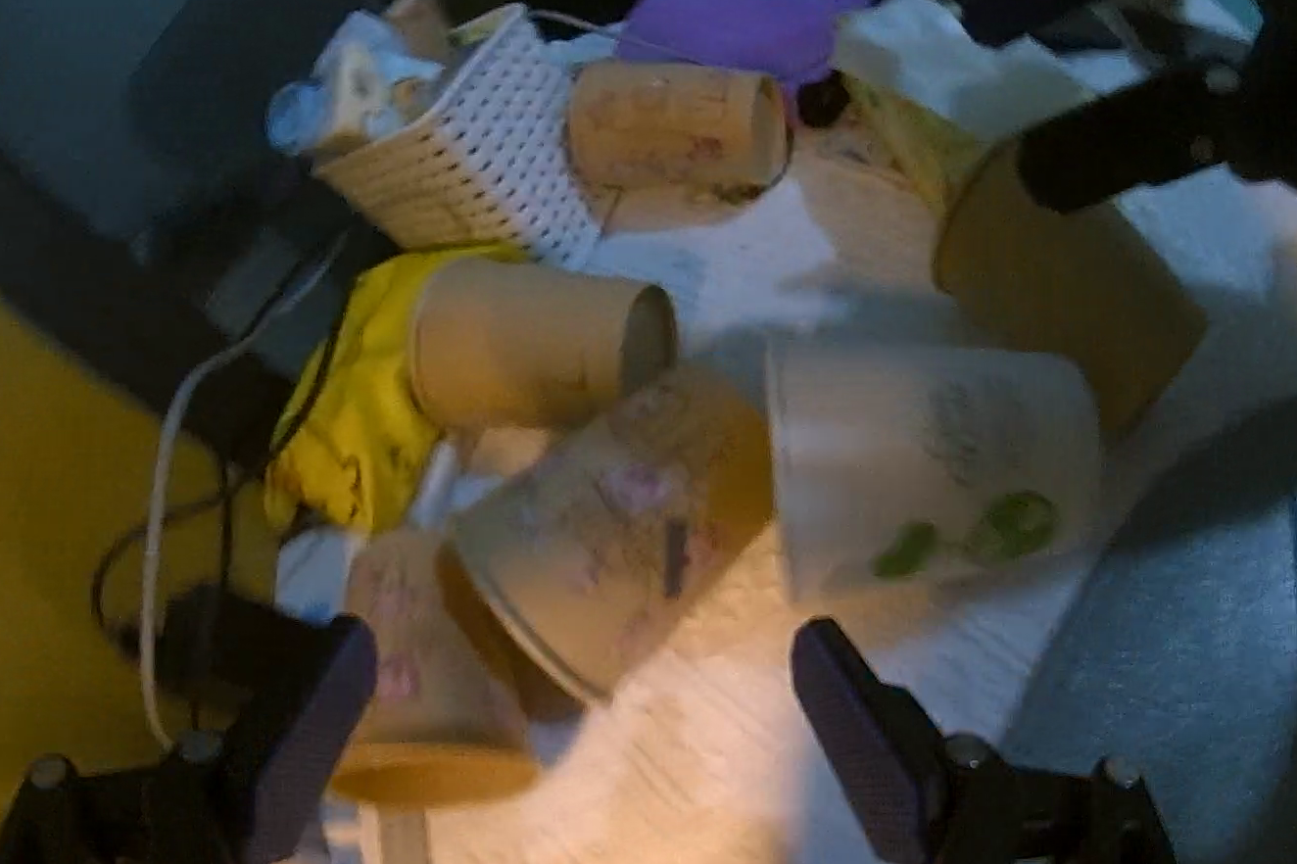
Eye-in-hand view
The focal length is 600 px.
> Is the printed tan cup at (614, 522) over 4 cm wide? (Y/N)
Y
> Answer down or up: on screen, which way is the printed tan cup at (614, 522) from the plain brown cup at (535, 344)?
down
